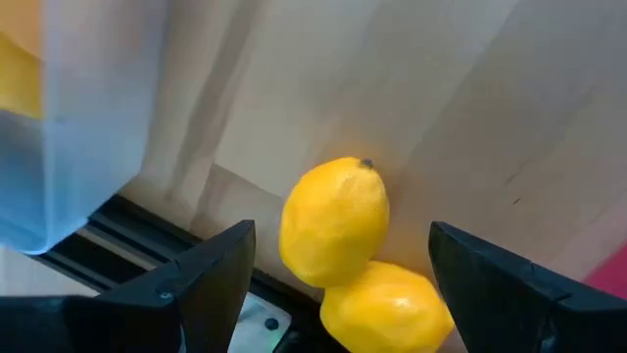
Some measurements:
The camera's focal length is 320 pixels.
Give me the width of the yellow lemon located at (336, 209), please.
The width of the yellow lemon located at (336, 209) is 5.0 centimetres.
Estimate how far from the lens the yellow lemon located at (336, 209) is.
Looking through the camera, the yellow lemon located at (336, 209) is about 14.0 centimetres away.
